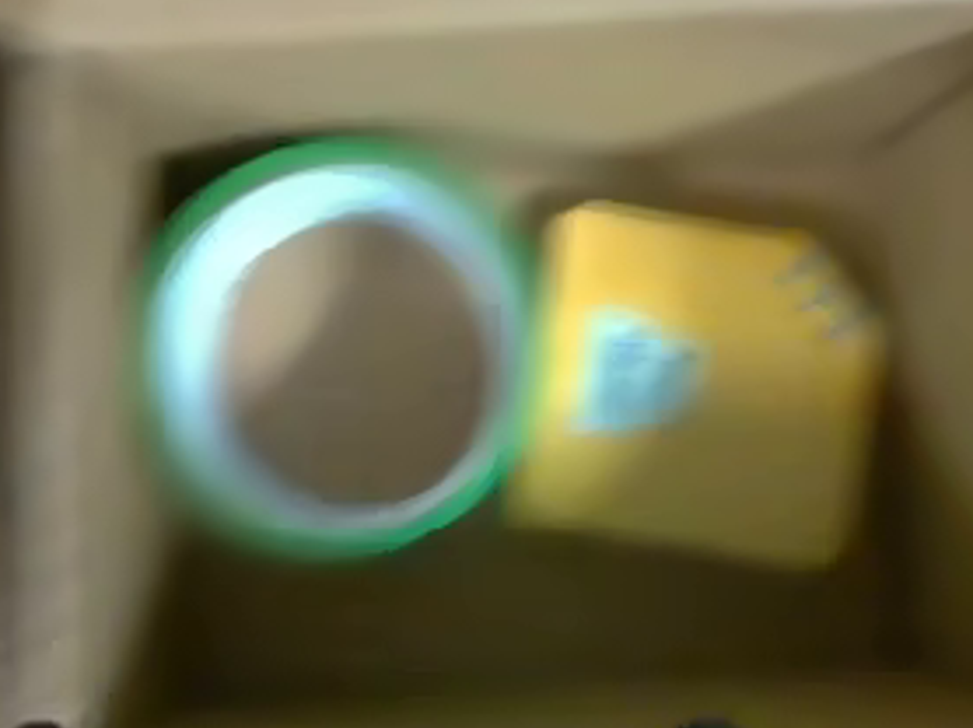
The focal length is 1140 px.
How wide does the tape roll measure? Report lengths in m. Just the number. 0.088
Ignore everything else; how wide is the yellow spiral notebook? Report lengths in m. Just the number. 0.083
